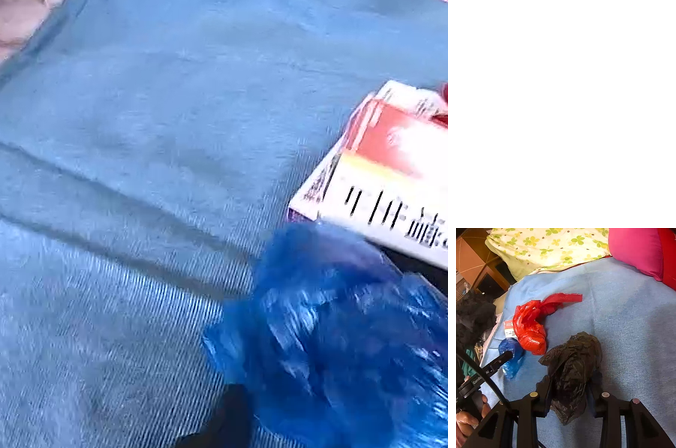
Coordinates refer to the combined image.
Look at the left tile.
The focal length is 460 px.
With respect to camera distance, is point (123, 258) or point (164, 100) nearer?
point (123, 258)

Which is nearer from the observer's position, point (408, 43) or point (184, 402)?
point (184, 402)

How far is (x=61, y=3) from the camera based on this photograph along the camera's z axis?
393mm

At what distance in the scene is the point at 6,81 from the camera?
0.322m

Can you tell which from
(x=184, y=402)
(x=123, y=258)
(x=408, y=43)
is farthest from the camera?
(x=408, y=43)

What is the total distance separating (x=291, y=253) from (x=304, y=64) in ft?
0.712

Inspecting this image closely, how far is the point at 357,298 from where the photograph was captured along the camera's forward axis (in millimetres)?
115

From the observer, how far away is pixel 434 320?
10.6cm

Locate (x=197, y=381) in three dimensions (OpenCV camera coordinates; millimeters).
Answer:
(-11, 54, 155)

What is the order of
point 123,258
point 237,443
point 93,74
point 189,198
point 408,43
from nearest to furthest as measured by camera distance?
point 237,443
point 123,258
point 189,198
point 93,74
point 408,43

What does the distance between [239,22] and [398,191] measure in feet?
0.923

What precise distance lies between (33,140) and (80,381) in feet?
0.525

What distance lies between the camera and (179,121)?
0.862 feet

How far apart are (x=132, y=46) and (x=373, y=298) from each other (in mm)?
297

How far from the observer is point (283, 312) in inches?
4.79

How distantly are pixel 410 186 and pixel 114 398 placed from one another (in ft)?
0.404

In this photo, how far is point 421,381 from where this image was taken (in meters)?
0.095

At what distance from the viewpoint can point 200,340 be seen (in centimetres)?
16.7

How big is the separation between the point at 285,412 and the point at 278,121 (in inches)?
7.06

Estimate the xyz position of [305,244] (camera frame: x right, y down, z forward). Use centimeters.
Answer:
(2.4, 0.6, 13.5)

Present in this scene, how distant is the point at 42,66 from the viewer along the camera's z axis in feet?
1.093

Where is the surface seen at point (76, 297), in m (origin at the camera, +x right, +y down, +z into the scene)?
(-0.062, 0.027, 0.181)

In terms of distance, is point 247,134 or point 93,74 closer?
point 247,134
